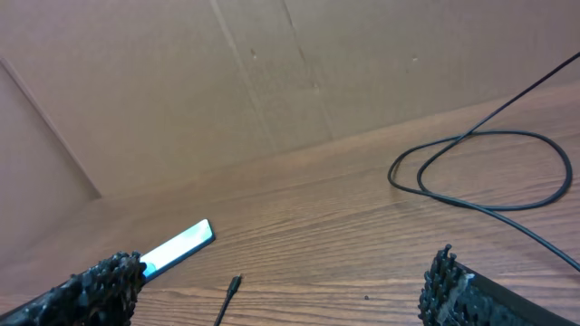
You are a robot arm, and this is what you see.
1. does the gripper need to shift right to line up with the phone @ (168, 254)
No.
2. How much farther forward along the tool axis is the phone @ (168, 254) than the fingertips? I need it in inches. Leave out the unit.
11.9
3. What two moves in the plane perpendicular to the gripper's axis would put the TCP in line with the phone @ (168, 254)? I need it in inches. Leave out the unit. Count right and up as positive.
[-7.8, -10.6]
